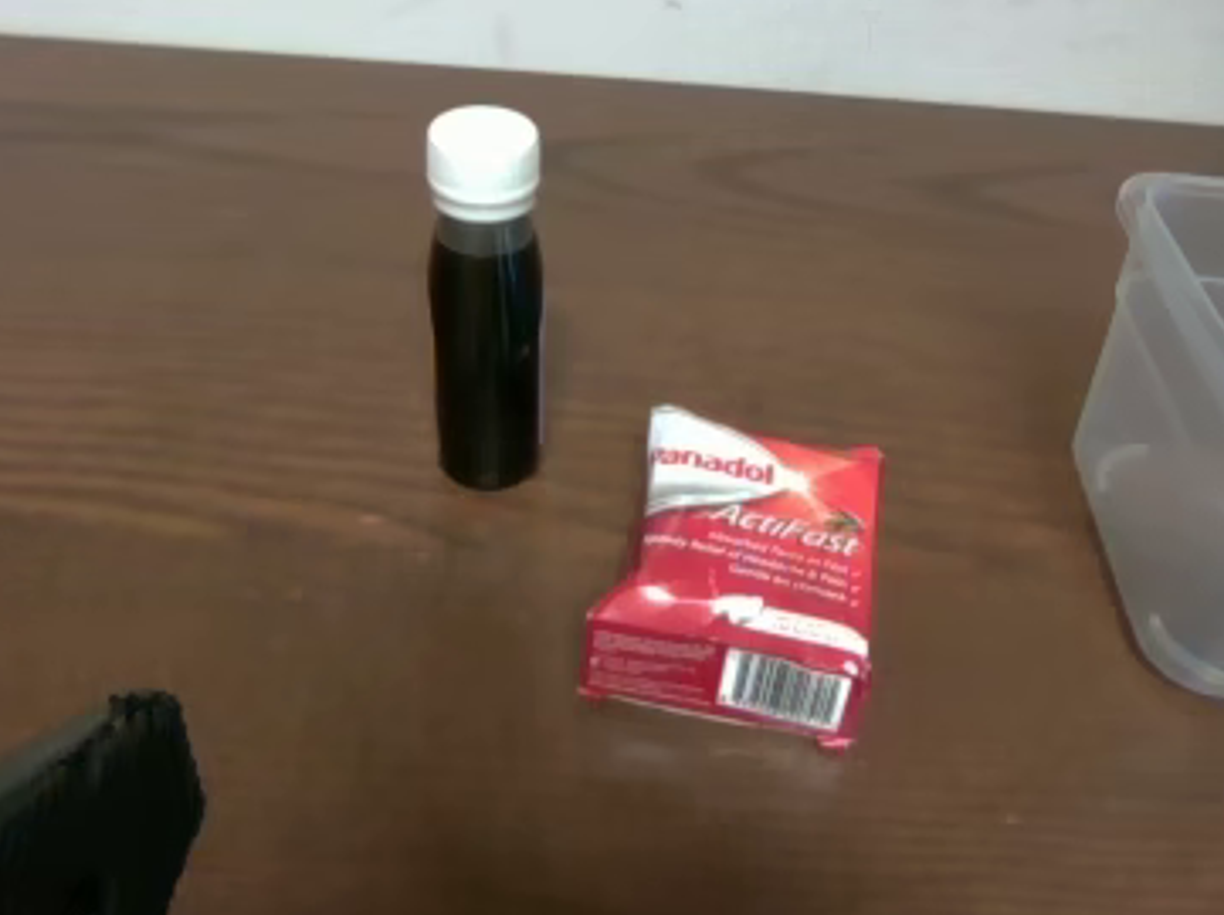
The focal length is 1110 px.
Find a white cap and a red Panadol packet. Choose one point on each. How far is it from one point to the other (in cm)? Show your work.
White cap: pixel (483, 140), depth ≈ 28.4 cm
Red Panadol packet: pixel (730, 632), depth ≈ 26.6 cm
Gap across the image ≈ 13.8 cm
Depth gap = 28.4 − 26.6 = 1.8 cm
Total distance = √(gap across the image² + depth gap²) = √(13.8² + 1.8²) = 13.9 cm
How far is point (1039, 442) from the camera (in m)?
0.39
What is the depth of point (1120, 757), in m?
0.28
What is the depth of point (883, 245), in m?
0.48
